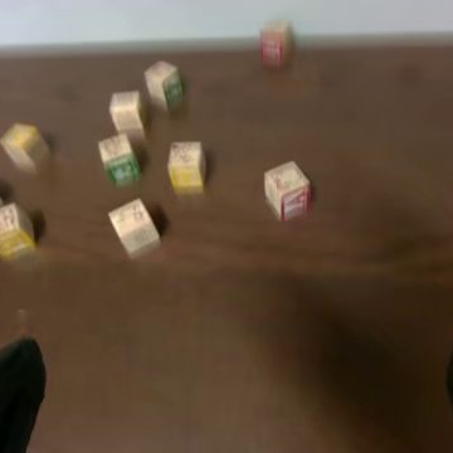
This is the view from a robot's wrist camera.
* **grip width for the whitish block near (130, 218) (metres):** 0.029
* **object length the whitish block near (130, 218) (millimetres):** 44
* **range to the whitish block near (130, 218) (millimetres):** 346
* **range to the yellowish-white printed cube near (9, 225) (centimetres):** 35.6
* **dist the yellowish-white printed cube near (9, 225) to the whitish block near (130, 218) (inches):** 4.3
